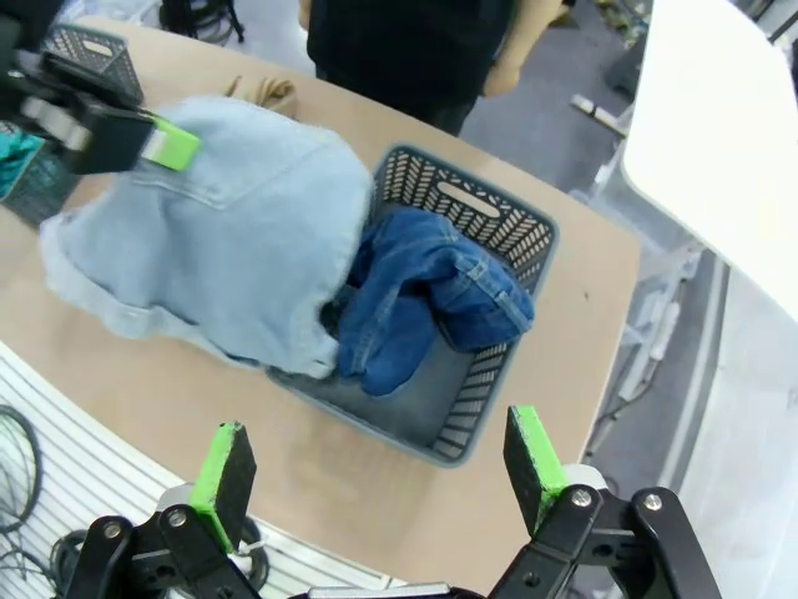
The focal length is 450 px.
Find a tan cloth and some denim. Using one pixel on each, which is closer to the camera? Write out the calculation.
Tan cloth: at (276, 94), depth: about 59.5 cm
Denim: at (422, 277), depth: about 42.2 cm
Depths: 42.2 < 59.5
Answer: denim
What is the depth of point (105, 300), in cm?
25.1
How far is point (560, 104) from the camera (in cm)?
184.2
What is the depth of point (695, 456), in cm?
145.7
